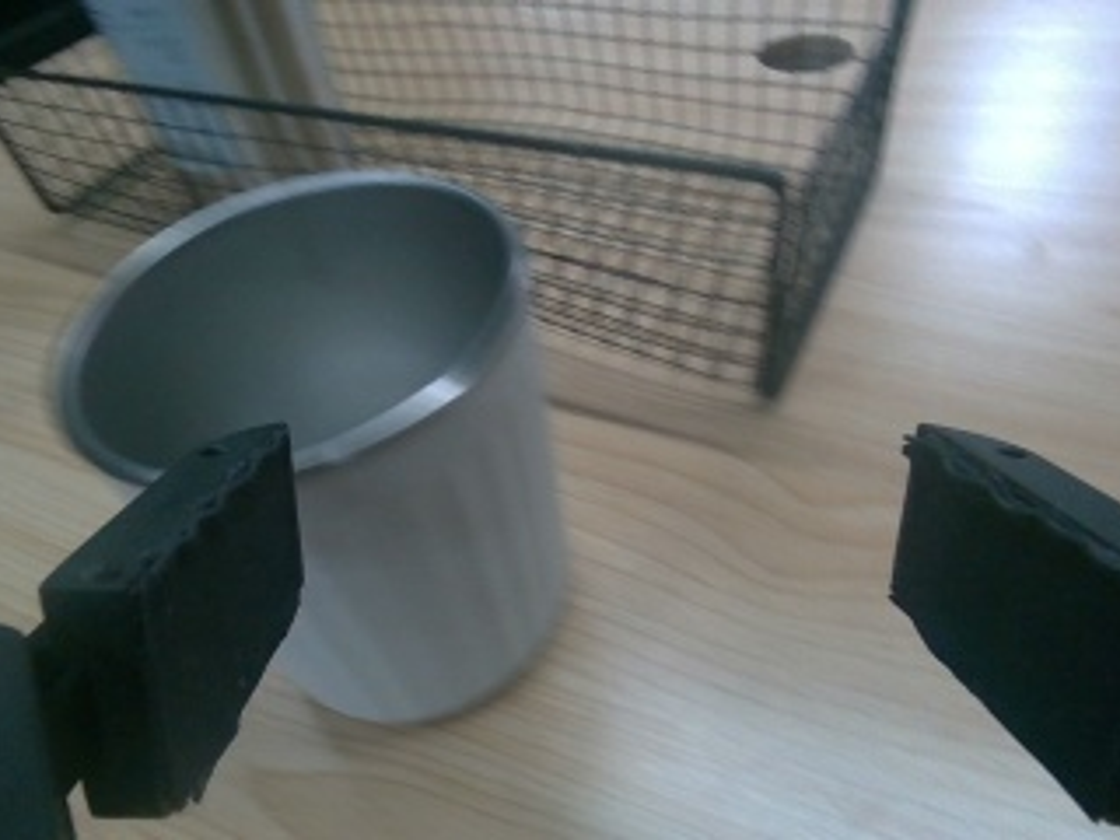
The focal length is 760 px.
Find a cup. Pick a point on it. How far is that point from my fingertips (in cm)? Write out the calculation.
Where the fingertips would meet: pixel (591, 463), depth ≈ 11.2 cm
Cup: pixel (316, 306), depth ≈ 18.3 cm
Forward = object depth − fingertip depth = 18.3 − 11.2 = 7.1 cm
Right of the fingertips ≈ -6.0 cm
Down from the fingertips ≈ -3.4 cm
Total distance = √(forward² + right² + down²) = √(7.1² + (-6.0)² + (-3.4)²) = 9.9 cm
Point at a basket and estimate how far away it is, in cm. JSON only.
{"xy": [663, 124], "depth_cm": 37.3}
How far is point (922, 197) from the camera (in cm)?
30.0
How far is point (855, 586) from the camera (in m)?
0.193
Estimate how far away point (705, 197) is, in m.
0.321
